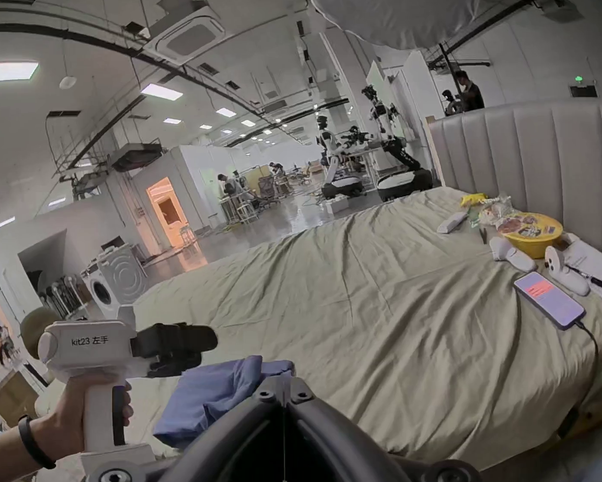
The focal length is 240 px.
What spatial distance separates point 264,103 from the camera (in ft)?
24.591

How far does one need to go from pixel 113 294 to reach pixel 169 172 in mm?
5855

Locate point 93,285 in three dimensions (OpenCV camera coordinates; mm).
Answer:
(-2574, 461, 2268)

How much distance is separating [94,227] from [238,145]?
210.77 inches

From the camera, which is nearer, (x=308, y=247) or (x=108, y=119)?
(x=308, y=247)

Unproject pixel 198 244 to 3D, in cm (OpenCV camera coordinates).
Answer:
(-270.4, 3.2, 610.6)

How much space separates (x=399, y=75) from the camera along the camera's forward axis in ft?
10.000

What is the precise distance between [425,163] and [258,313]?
12.562ft

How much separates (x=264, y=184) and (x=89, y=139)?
6.176 m

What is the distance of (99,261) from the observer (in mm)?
2126

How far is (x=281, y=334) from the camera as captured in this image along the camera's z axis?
1.667 ft

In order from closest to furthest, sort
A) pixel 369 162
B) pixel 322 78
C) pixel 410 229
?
pixel 410 229, pixel 369 162, pixel 322 78

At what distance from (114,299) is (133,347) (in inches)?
113.82

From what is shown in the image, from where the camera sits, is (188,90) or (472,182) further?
(188,90)

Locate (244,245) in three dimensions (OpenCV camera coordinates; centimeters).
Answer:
(-94.7, 6.2, 401.0)

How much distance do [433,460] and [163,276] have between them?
5017 mm

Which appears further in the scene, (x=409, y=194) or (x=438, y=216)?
(x=409, y=194)

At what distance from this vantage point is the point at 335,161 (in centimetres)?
412.0

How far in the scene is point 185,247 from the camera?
628.4 cm

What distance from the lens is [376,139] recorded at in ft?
8.945

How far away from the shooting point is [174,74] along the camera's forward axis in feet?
12.210

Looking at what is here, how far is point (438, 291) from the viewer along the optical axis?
0.456 m

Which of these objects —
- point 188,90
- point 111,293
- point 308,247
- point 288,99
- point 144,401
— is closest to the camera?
point 144,401
